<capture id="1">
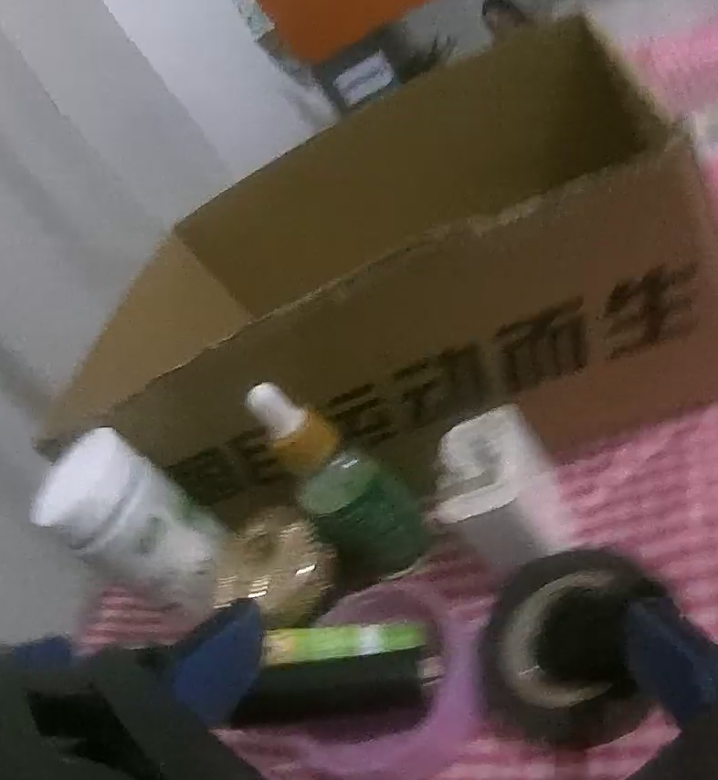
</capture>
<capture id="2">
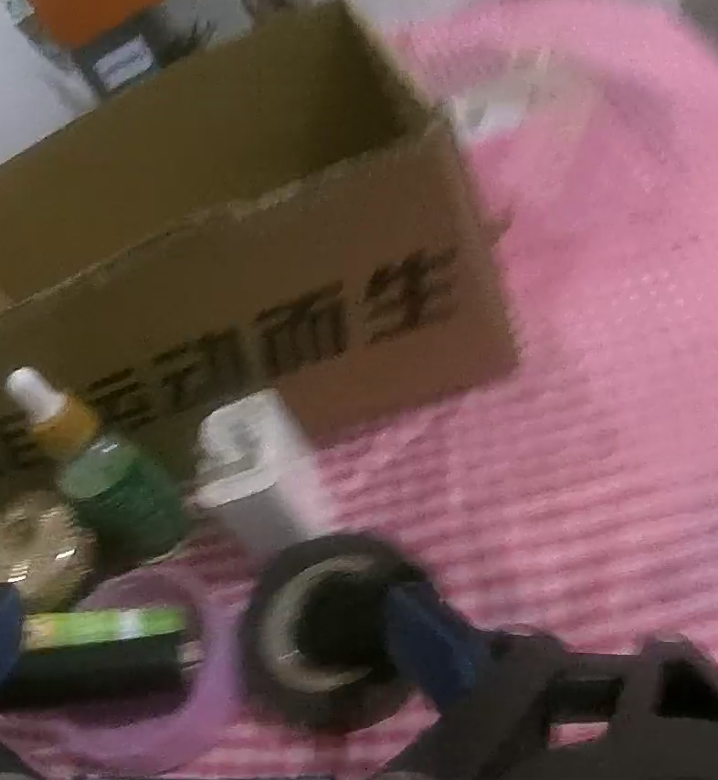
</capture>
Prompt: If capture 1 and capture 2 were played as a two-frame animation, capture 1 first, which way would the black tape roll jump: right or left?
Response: Left.

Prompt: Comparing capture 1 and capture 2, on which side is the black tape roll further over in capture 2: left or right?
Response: Left.

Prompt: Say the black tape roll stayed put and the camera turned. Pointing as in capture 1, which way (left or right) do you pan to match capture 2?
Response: Right.

